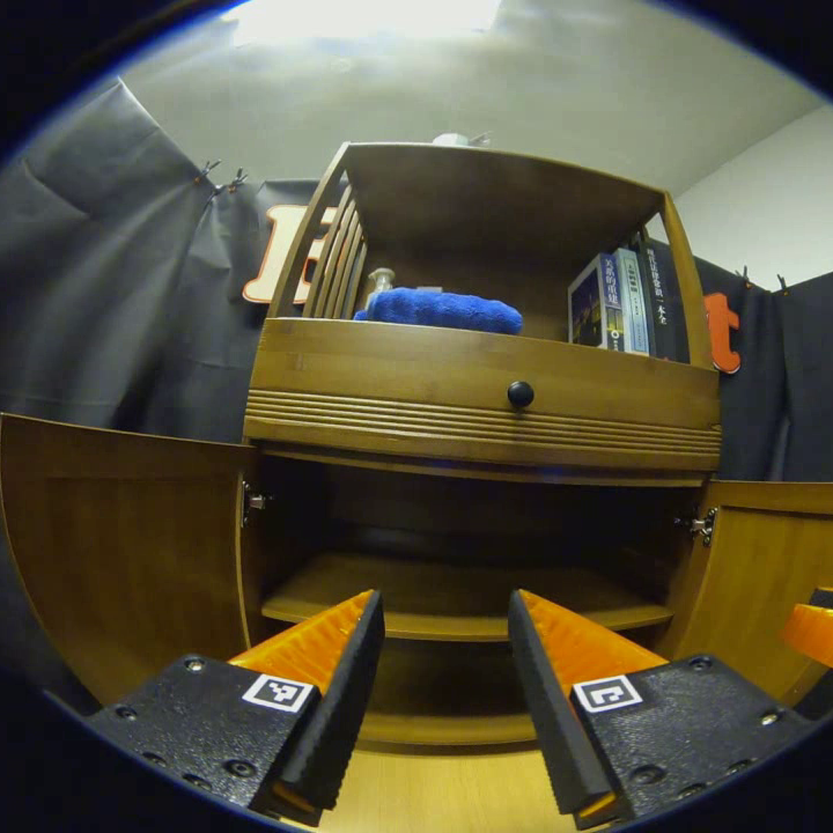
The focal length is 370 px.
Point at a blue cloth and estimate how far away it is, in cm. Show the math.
Position in the image: (440, 310)
Opposite edges: (370, 303), (521, 317)
Size in the image = sqrt((521 - 370)**2 + (317 - 303)**2) = 152 px
Real size ~ 17.1 cm
Distance from the camera = focal length * real size / size in the image = 370 * 17.1 / 152 = 41.6 cm
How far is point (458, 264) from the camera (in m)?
0.738
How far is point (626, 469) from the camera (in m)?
0.356
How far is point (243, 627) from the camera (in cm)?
30.9
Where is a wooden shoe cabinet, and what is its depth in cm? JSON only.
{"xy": [480, 406], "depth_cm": 35.2}
